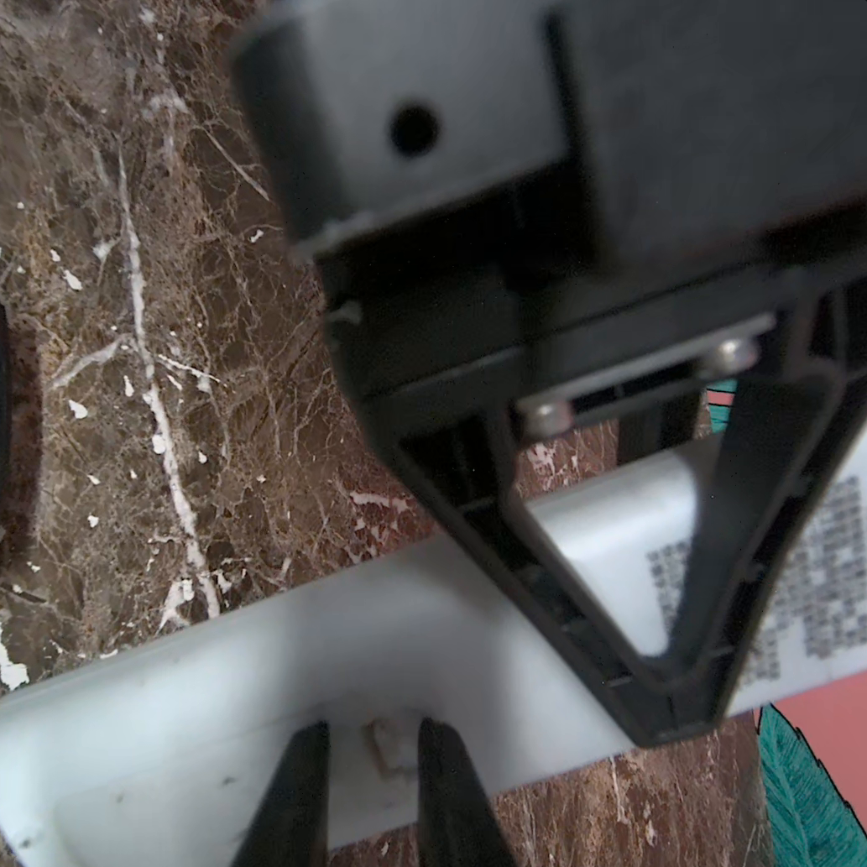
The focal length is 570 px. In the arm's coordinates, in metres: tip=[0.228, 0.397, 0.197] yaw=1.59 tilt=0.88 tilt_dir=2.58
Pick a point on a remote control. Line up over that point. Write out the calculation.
Remote control: at (182, 700)
Going straight down, the gripper lands at: (355, 754)
Gap right in the picture ~ -0.025 m
Gap up in the picture ~ 0.008 m
Picture right, in the arm's axes = (cos(yaw), sin(yaw)) = (cos(1.59), sin(1.59)) = (-0.019, 1.000)
Picture up, in the arm's axes = (-sin(yaw), cos(yaw)) = (-1.000, -0.019)
Move = gap right * picture right + gap up * picture up = -0.025 * (-0.019, 1.000) + 0.008 * (-1.000, -0.019) = (-0.008, -0.025) m
New position = tip + move = (0.228, 0.397) + (-0.008, -0.025) = (0.220, 0.372) m
Distance to move = sqrt((-0.008)**2 + (-0.025)**2) = 0.026 m
Lined up to begin with (within 0.02 m)? 0.026 >= 0.02, so no
